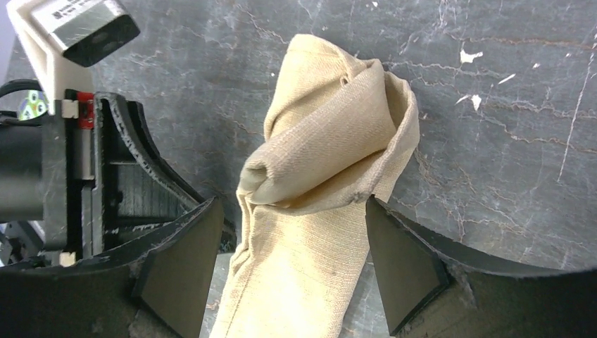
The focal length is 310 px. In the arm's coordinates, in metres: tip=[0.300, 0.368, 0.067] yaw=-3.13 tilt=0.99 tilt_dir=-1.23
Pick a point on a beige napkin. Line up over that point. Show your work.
Beige napkin: pixel (330, 158)
Going straight down, the gripper lands at: (308, 201)
Offset right in the image ~ 0.015 m
Offset up in the image ~ 0.022 m
Image right, in the arm's axes = (cos(yaw), sin(yaw)) = (cos(-3.13), sin(-3.13)) = (-1.000, -0.012)
Image up, in the arm's axes = (-sin(yaw), cos(yaw)) = (0.012, -1.000)
Move = offset right * image right + offset up * image up = 0.015 * (-1.000, -0.012) + 0.022 * (0.012, -1.000) = (-0.015, -0.022) m
Goal = tip + move = (0.300, 0.368) + (-0.015, -0.022) = (0.285, 0.346) m
Length of the move = sqrt((-0.015)**2 + (-0.022)**2) = 0.027 m
Lined up before moving (within 0.02 m)? 0.027 >= 0.02, so no
